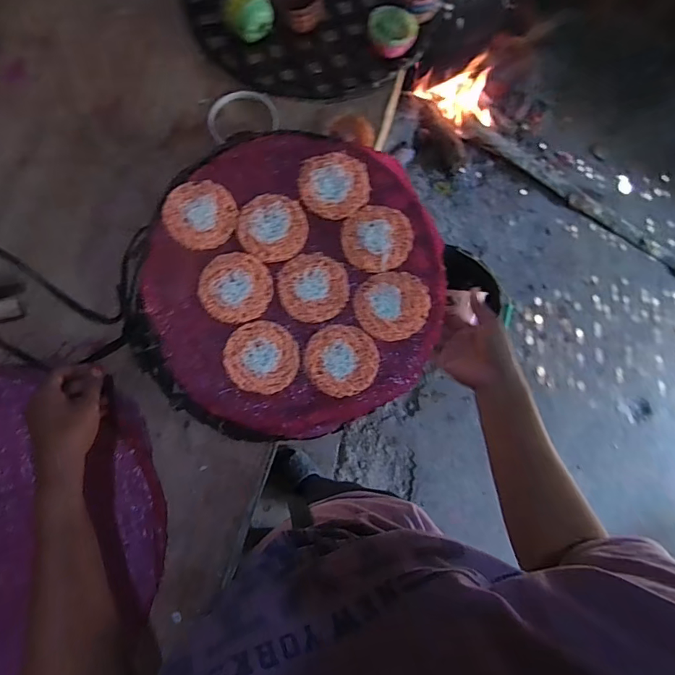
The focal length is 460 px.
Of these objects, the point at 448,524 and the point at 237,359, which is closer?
the point at 237,359

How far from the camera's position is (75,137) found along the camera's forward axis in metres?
0.577

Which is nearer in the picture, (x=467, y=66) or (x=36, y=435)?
(x=36, y=435)

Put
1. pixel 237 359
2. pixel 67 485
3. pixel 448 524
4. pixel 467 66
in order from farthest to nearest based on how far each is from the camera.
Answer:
pixel 467 66, pixel 448 524, pixel 237 359, pixel 67 485

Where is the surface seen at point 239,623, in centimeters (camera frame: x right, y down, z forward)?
(-6.5, 18.6, 29.2)

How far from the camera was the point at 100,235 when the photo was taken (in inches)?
22.37

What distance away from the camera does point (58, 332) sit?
0.539 meters

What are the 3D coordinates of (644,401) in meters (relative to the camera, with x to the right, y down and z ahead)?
(1.003, 0.212, 1.617)

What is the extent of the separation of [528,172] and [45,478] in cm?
176.7

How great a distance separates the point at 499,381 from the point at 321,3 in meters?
0.557

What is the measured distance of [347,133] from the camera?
24.05 inches

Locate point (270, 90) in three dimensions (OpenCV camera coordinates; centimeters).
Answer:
(-9.6, -34.4, 64.0)

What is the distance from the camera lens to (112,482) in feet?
1.604

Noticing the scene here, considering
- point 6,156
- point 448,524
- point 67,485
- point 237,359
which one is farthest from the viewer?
point 448,524

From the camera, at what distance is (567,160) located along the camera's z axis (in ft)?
5.866

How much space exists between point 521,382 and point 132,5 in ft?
2.454

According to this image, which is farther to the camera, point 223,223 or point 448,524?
point 448,524

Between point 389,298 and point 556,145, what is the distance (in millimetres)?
1667

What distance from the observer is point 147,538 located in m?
0.481

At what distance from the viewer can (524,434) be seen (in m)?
0.527

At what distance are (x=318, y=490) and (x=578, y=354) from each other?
3.326ft

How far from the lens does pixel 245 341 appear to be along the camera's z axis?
504 millimetres

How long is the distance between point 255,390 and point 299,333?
0.270ft
